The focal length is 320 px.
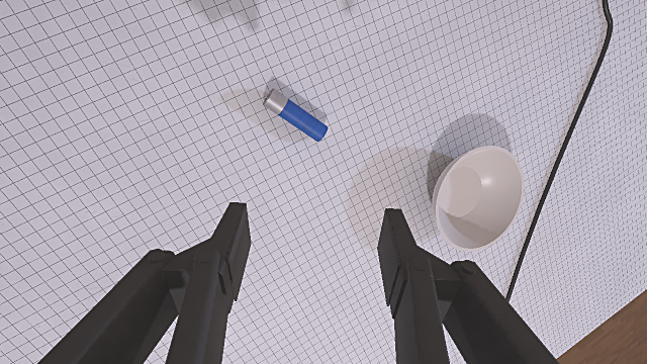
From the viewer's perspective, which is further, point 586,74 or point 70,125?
point 586,74

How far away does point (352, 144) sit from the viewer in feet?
0.880

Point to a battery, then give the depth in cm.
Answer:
(294, 114), 23.3 cm

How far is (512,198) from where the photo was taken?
1.007ft

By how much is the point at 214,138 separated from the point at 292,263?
12.2 centimetres

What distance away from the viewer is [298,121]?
23.6 centimetres

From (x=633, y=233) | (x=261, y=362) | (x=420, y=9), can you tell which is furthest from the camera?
(x=633, y=233)

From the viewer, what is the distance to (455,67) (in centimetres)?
28.3

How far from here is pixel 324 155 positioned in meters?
0.262

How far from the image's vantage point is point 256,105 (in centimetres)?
23.7

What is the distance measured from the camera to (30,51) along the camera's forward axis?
190mm

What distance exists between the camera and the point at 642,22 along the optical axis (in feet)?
1.124

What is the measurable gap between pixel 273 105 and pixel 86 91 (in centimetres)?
11.6

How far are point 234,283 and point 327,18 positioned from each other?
205 mm

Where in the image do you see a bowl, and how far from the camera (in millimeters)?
(478,197), 320 millimeters

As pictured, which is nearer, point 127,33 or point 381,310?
point 127,33

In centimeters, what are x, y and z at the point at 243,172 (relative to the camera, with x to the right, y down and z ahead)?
(-6.1, -0.7, 24.5)

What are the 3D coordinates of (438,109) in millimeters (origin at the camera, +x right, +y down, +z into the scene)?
(102, -64, 287)

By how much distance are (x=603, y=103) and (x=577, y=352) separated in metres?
2.363
